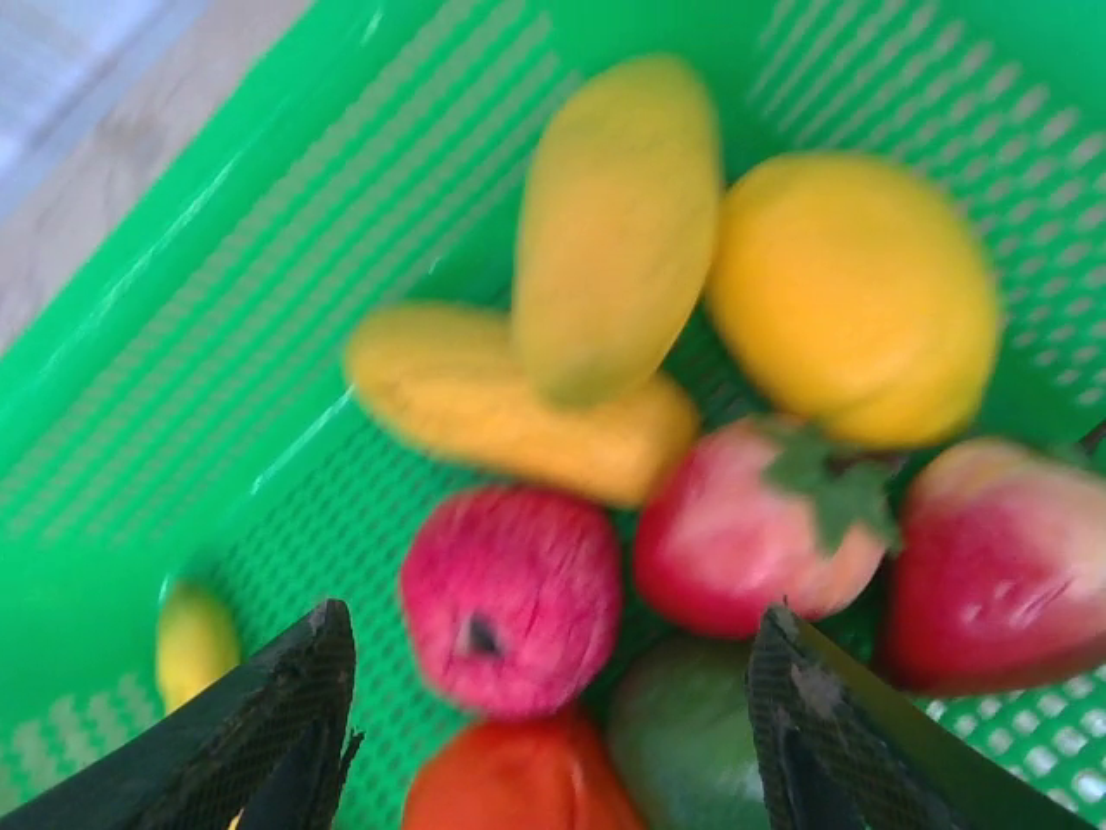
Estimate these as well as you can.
How much jaw opening does the red fruit seen at (x=508, y=574) require in centimetres? Return JSON.
=> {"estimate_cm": 6.0}
